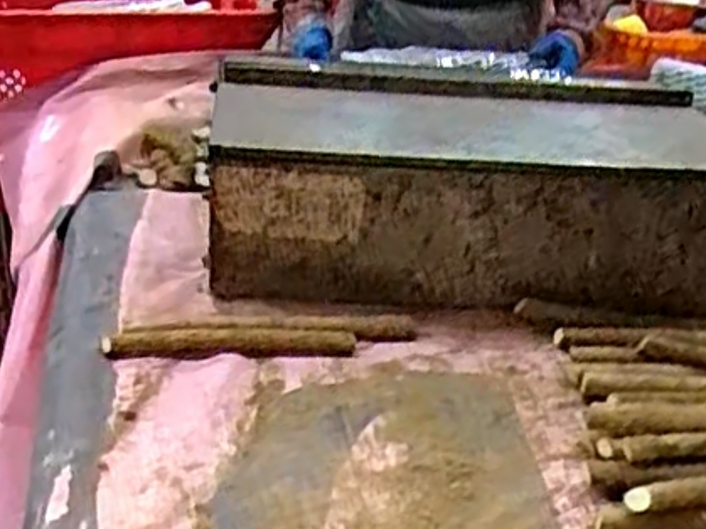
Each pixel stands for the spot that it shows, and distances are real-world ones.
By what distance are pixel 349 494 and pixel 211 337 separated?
0.699 feet

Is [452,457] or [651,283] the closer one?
[452,457]

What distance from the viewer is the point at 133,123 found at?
116.8 centimetres

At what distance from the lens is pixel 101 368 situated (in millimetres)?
791

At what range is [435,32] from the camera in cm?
141.9

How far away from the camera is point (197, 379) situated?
0.80 metres

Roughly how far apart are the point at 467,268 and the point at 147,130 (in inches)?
18.20

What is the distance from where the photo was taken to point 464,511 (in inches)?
27.79

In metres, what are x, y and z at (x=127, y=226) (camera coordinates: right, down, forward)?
(-0.243, -0.041, 1.001)

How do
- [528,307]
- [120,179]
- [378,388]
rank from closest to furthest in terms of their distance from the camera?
[378,388]
[528,307]
[120,179]

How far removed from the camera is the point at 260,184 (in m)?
0.85

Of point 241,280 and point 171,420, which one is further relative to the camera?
point 241,280

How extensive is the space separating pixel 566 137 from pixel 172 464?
0.47 metres

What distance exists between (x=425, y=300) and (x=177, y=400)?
10.82 inches

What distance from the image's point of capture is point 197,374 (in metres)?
0.81

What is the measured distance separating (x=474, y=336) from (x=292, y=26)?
61.4 centimetres

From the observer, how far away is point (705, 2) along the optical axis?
1.60 metres

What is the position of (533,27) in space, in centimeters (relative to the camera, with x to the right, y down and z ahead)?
(25.8, -34.0, 138.9)

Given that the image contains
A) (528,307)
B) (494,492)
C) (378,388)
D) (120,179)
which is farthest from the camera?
(120,179)

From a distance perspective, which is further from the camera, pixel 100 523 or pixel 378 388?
pixel 378 388

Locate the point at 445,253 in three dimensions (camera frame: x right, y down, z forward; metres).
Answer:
(0.088, -0.010, 0.903)

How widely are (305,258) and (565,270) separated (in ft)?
0.81

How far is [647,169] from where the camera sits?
2.773ft
